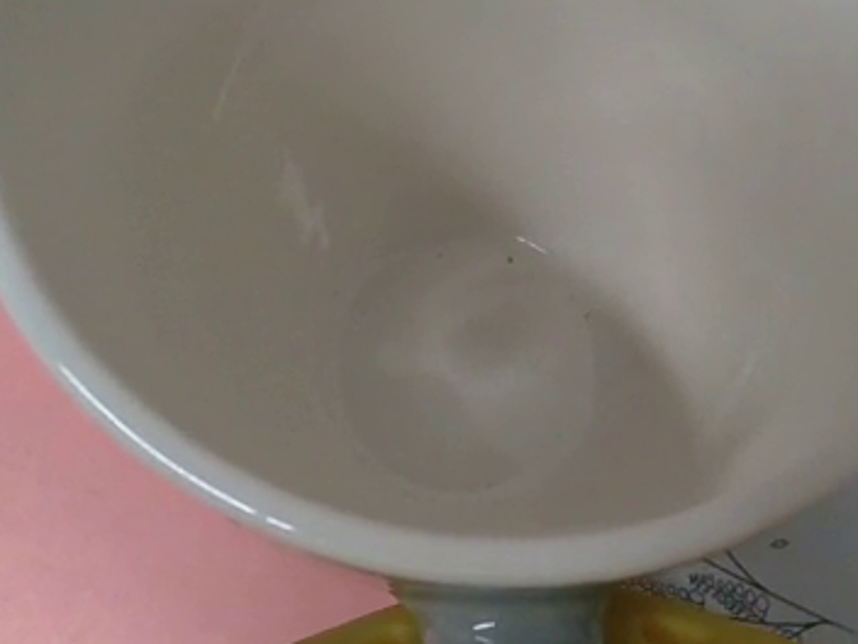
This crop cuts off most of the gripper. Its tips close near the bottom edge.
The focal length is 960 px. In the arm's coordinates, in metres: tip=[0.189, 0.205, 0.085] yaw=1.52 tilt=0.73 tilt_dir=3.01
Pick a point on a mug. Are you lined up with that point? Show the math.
Mug: pixel (486, 103)
Going straight down, the gripper lands at: (523, 637)
Gap right in the picture ≈ -0.002 m
Gap up in the picture ≈ 0.067 m
Picture right, in the arm's axes = (cos(yaw), sin(yaw)) = (cos(1.52), sin(1.52)) = (0.051, 0.999)
Picture up, in the arm's axes = (-sin(yaw), cos(yaw)) = (-0.999, 0.051)
Move = gap right * picture right + gap up * picture up = -0.002 * (0.051, 0.999) + 0.067 * (-0.999, 0.051) = (-0.067, 0.001) m
Target = tip + move = (0.189, 0.205) + (-0.067, 0.001) = (0.122, 0.206) m
Length of the move = sqrt((-0.067)^2 + 0.001^2) = 0.067 m
Lined up (within 0.02 m)? 0.067 >= 0.02, so no
